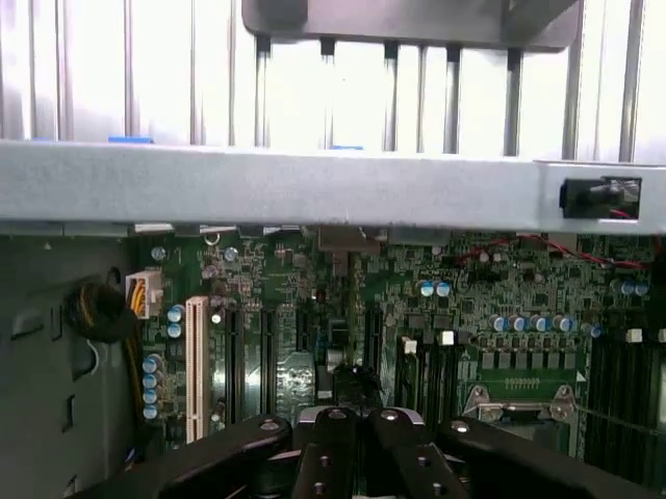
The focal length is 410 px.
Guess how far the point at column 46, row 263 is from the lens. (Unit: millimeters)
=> approx. 162 mm
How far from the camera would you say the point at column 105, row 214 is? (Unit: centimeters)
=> approx. 9 cm
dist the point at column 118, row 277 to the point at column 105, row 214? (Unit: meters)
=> approx. 0.16 m
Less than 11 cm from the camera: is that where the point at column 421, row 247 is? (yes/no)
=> no
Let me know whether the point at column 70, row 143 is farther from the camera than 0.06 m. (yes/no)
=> yes
